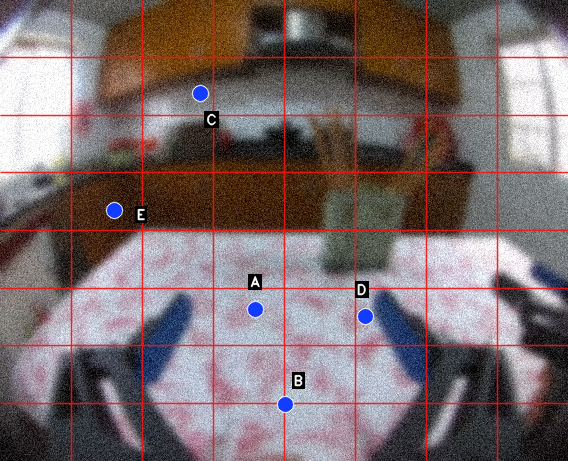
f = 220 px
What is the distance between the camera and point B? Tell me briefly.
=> The z-distance from the camera to point B is 0.155 m.
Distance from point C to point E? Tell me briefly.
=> The vector from point E to point C has a length of 1.305 m.
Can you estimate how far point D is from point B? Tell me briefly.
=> The distance from point B to point D is 0.160 m.
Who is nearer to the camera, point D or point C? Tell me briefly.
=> Between point D and point C, the lens is nearest to point D.
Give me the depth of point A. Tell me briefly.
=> Point A appears at a camera distance of 0.279 m.
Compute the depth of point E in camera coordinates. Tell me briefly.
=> The camera sees point E at a depth of 1.325 m.
